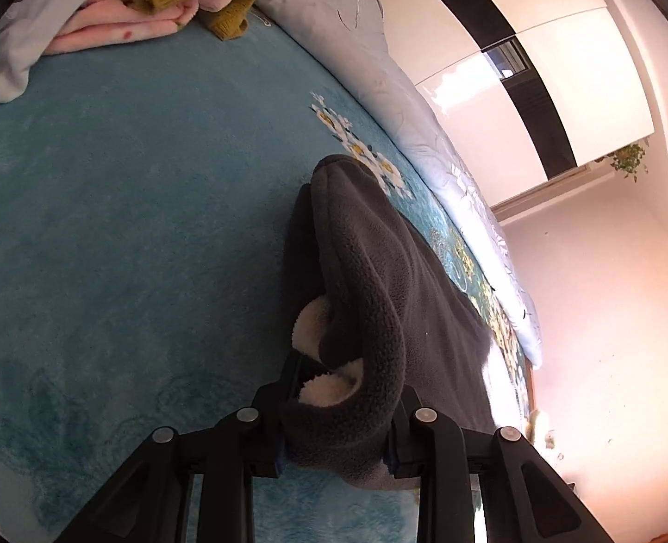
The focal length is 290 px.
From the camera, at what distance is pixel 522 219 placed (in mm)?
3059

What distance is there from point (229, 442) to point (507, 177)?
2.160 meters

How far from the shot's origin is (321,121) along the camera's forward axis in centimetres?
34.0

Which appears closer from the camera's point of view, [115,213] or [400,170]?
[115,213]

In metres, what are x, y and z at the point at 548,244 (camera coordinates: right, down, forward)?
(2.391, -0.333, 2.508)

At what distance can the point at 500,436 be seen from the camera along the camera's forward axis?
6.1 cm

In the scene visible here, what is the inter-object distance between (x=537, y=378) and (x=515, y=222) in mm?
2159

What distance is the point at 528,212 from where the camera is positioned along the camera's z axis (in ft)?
9.869

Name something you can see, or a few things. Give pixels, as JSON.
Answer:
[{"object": "glossy white wardrobe", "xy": [535, 53]}, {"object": "dark grey fleece garment", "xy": [365, 278]}, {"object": "light blue floral quilt", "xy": [420, 121]}]

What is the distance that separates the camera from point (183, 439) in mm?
64

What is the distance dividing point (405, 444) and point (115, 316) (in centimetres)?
12.3

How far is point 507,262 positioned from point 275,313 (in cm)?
97.2

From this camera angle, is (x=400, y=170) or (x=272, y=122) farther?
(x=400, y=170)

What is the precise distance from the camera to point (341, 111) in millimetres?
412

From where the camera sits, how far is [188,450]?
0.198 ft

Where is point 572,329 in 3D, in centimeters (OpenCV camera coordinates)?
(203.5, 45.8, 174.4)

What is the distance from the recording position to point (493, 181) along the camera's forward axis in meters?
1.726
